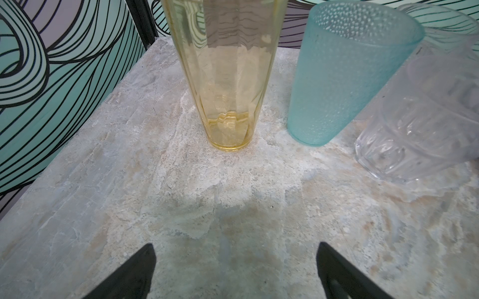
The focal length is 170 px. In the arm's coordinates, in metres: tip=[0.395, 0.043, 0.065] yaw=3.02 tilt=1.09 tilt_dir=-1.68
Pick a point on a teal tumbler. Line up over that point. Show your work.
Teal tumbler: at (370, 49)
Where the gripper would land: (235, 261)
Error right in the image ≈ 0.088 m
Error up in the image ≈ 0.098 m
Image right, in the arm's axes = (cos(yaw), sin(yaw)) = (cos(3.02), sin(3.02)) = (-0.993, 0.121)
Image up, in the arm's axes = (-sin(yaw), cos(yaw)) = (-0.121, -0.993)
Move = error right × image right + error up × image up = 0.088 × (-0.993, 0.121) + 0.098 × (-0.121, -0.993) = (-0.099, -0.087) m
Target = tip + move = (0.395, 0.043) + (-0.099, -0.087) = (0.296, -0.044) m
Length of the move = √((-0.099)² + (-0.087)²) = 0.132 m
Lined up before the move (within 0.02 m)? 0.132 ≥ 0.02, so no
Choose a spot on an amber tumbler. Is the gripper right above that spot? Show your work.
Amber tumbler: at (225, 33)
Where the gripper would land: (235, 261)
Error right in the image ≈ -0.003 m
Error up in the image ≈ 0.092 m
Image right, in the arm's axes = (cos(yaw), sin(yaw)) = (cos(3.02), sin(3.02)) = (-0.993, 0.121)
Image up, in the arm's axes = (-sin(yaw), cos(yaw)) = (-0.121, -0.993)
Move = error right × image right + error up × image up = -0.003 × (-0.993, 0.121) + 0.092 × (-0.121, -0.993) = (-0.008, -0.092) m
Target = tip + move = (0.395, 0.043) + (-0.008, -0.092) = (0.387, -0.049) m
Length of the move = √((-0.008)² + (-0.092)²) = 0.092 m
Lined up (within 0.02 m)? 0.092 ≥ 0.02, so no
